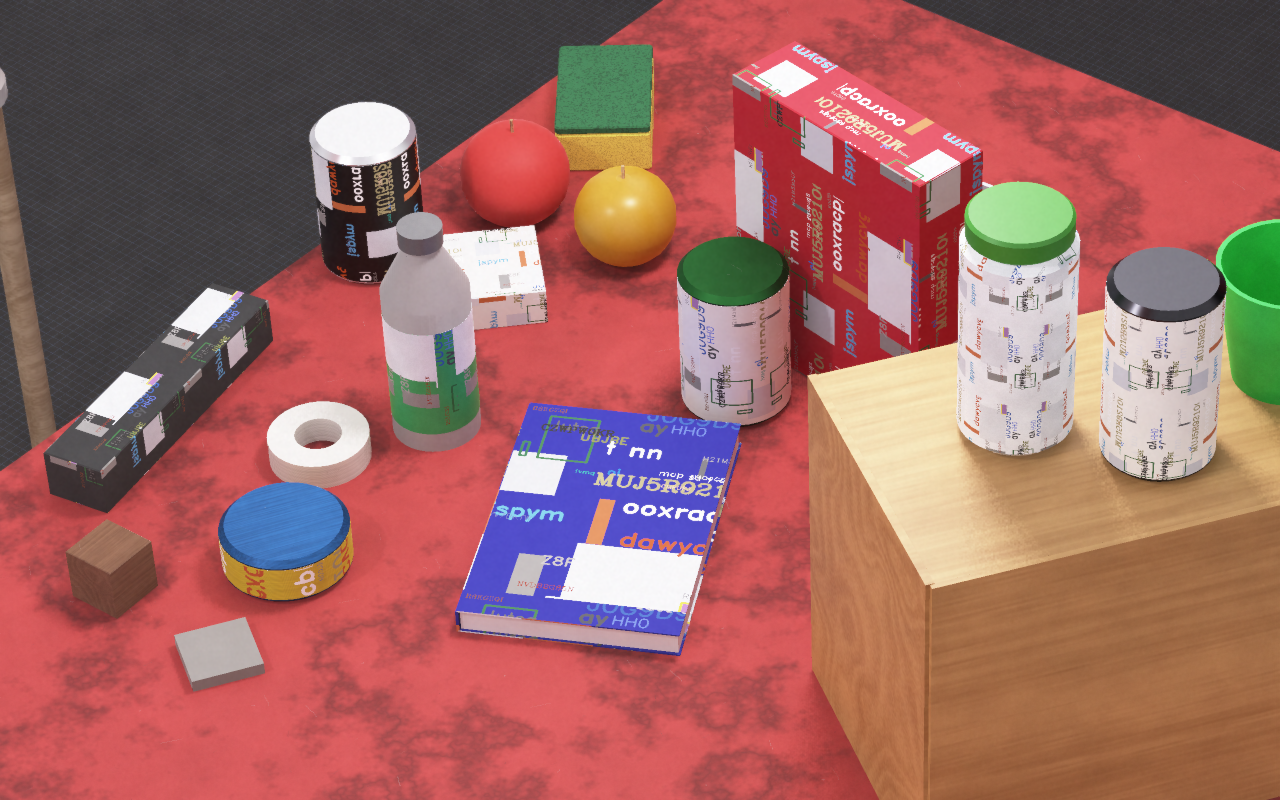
What's the camera depth reading for the can near (734, 330)? (Unit: feet) Tell me briefly.

Around 8.6 feet.

How far does the bottle near (429, 340) lie from the point of view of this shot? (Unit: feet) Answer in a sentence.

The camera is 8.5 feet from the bottle near (429, 340).

What's the range from the camera to the book near (601, 529)? (Unit: feet) Answer in a sentence.

The book near (601, 529) sits about 8.4 feet away.

Does the point at (1230, 598) lie farther from the camera than the point at (105, 457)? Return a boolean.

False

Under 30 feet from the camera, the point at (440, 86)? Return a boolean.

True

how far the bottle near (429, 340) from the can near (734, 330)
(Unit: feet) Answer in a sentence.

I get 0.7 feet.

Work out how far the point at (299, 471) is from the camera's viewpoint. (Unit: feet) Tell me briefly.

Approximately 8.6 feet.

